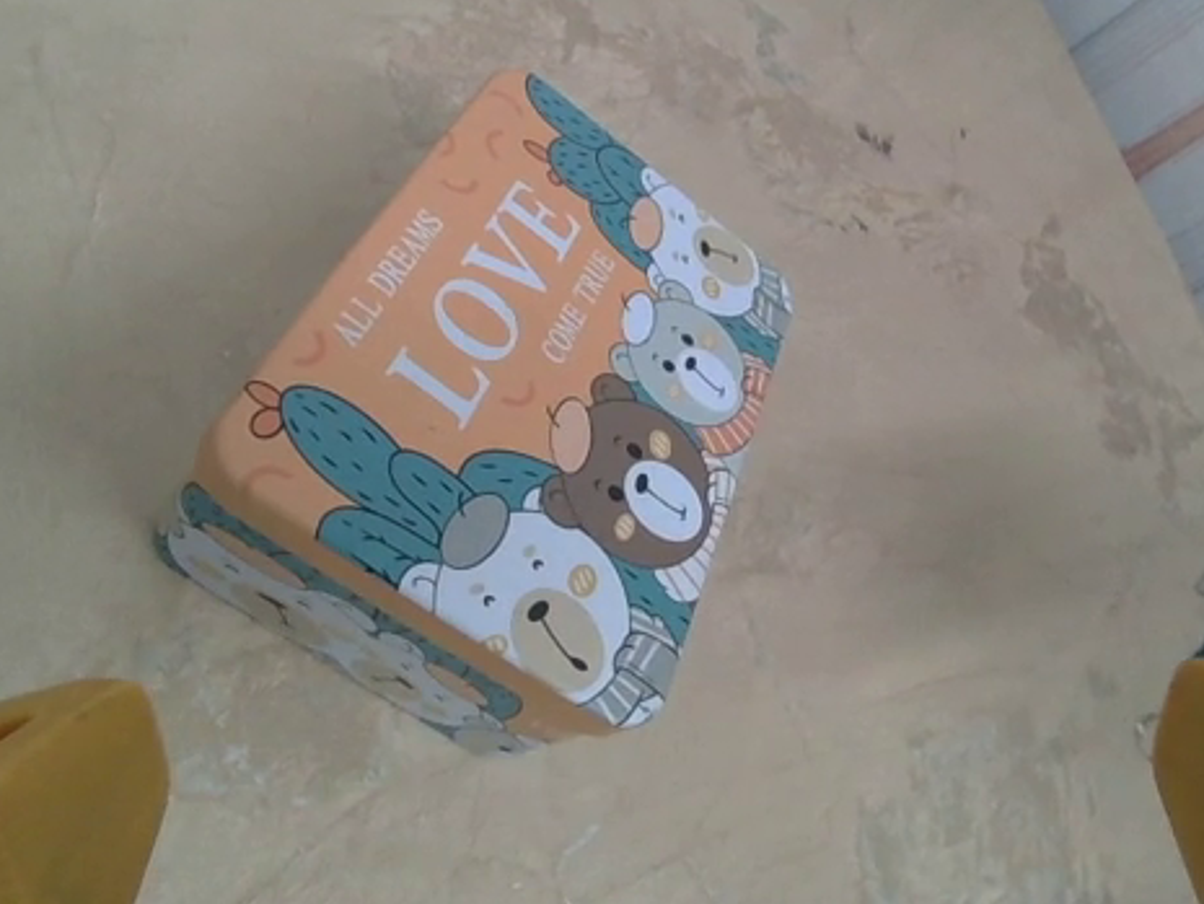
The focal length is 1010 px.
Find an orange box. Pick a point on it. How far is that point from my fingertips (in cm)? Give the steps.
Where the fingertips would meet: pixel (648, 711), depth: about 9.4 cm
Orange box: pixel (462, 490), depth: about 24.9 cm
Ahead = object depth - fingertip depth = 24.9 - 9.4 = 15.5 cm
Right of the fingertips: about -4.4 cm
Down from the fingertips: about 0.2 cm
Total distance = sqrt(ahead^2 + right^2 + down^2) = sqrt(15.5^2 + (-4.4)^2 + 0.2^2) = 16.1 cm
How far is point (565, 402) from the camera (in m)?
0.279
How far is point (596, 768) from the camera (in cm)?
31.6
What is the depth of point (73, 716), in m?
0.083
